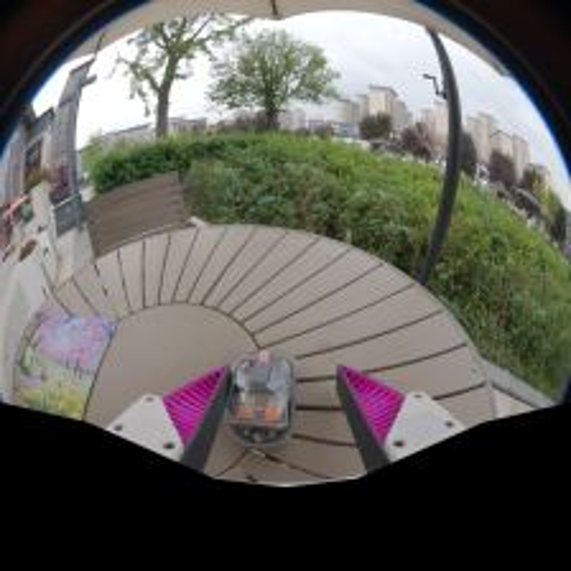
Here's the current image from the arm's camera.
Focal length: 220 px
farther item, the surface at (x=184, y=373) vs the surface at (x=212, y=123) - the surface at (x=212, y=123)
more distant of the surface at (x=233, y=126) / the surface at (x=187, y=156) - the surface at (x=233, y=126)
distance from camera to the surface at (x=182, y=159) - 9.5 feet
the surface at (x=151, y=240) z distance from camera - 1.5 feet
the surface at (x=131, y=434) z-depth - 0.2 feet
